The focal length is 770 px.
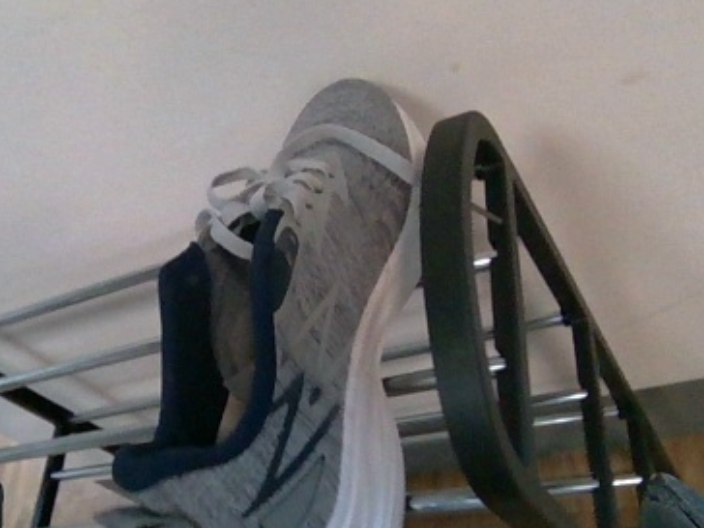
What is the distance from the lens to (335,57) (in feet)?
1.50

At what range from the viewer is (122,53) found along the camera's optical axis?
18.21 inches

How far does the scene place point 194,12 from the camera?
0.44 meters

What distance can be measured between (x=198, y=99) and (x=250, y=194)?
162mm

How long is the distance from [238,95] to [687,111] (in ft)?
0.87

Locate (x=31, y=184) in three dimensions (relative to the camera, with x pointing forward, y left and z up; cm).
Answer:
(55.2, 23.7, 5.9)

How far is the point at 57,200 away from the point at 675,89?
16.39 inches

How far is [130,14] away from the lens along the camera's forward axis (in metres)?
0.44

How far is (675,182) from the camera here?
1.705 ft

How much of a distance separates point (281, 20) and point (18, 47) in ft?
0.55

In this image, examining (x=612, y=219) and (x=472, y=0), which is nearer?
(x=472, y=0)

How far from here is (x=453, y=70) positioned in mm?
460

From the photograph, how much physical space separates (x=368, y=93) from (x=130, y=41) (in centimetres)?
14.5

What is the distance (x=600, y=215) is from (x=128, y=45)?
12.87 inches

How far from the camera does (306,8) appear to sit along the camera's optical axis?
43.5cm

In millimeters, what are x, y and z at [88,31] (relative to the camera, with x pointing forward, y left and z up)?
(454, 158, 139)

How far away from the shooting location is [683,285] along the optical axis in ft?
1.97

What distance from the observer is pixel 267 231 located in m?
0.32

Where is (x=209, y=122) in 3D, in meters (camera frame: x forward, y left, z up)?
(0.496, 0.092, 0.091)
